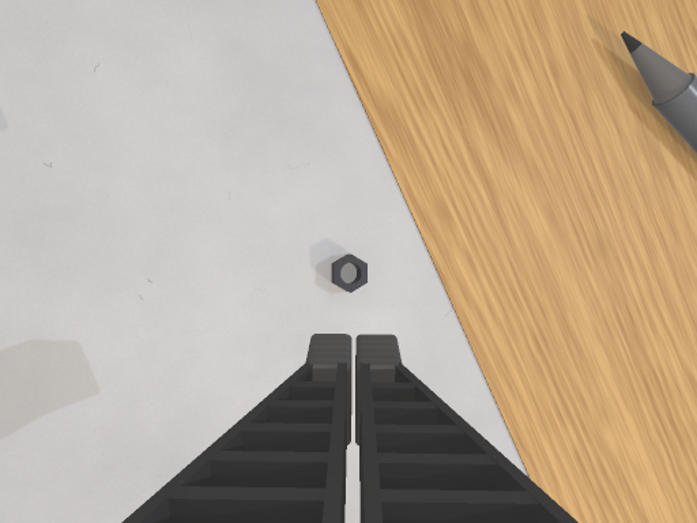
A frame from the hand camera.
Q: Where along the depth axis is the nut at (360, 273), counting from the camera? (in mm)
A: About 180 mm.
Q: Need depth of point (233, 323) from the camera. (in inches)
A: Looks like 6.8 in.
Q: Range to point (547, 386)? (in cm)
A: Roughly 20.5 cm.
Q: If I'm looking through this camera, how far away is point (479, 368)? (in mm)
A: 198 mm.
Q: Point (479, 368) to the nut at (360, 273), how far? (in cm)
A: Estimated: 6.8 cm.
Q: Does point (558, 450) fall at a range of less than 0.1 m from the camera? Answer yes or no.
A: No
